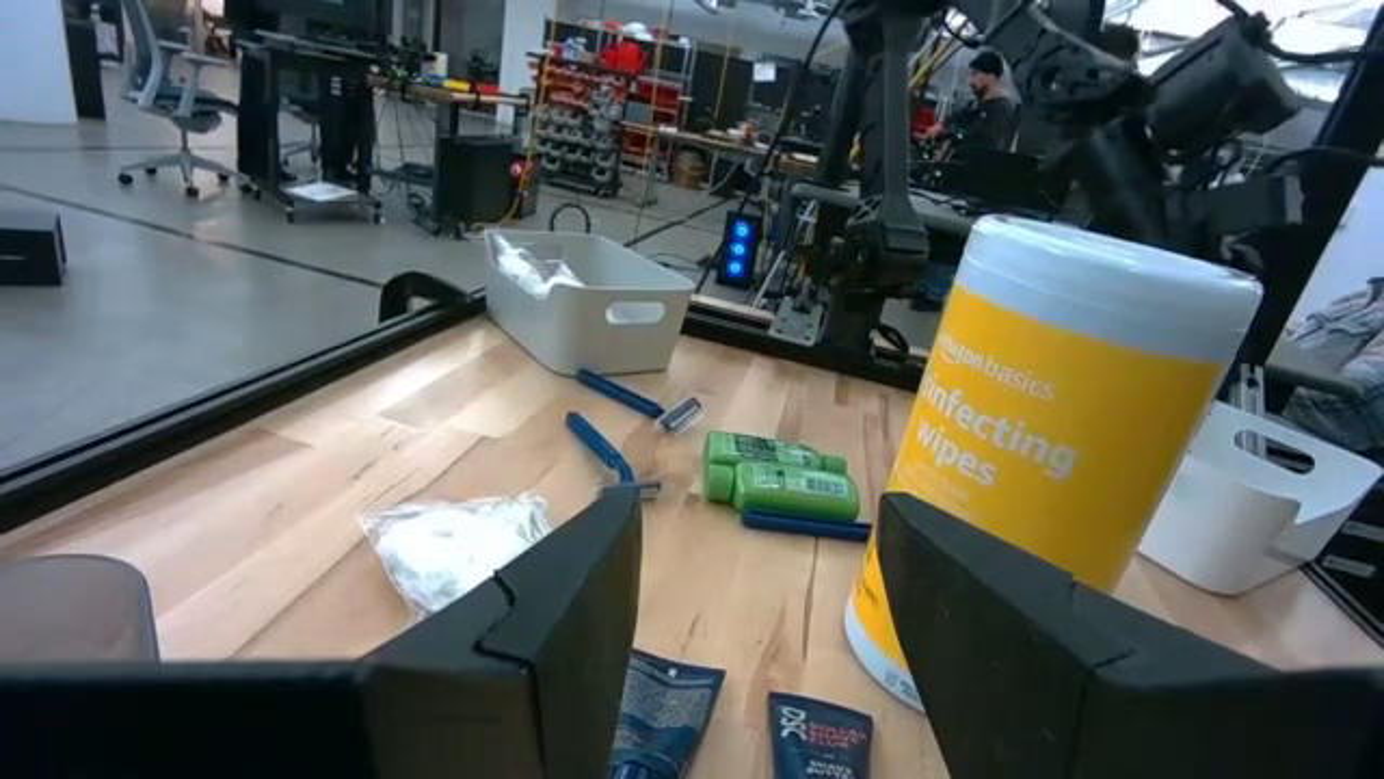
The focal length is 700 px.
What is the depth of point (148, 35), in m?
3.211
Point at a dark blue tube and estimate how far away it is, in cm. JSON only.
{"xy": [818, 728], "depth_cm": 25.8}
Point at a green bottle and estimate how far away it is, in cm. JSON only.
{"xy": [775, 487], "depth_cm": 39.3}
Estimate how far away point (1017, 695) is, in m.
0.068
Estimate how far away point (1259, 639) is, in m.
0.389
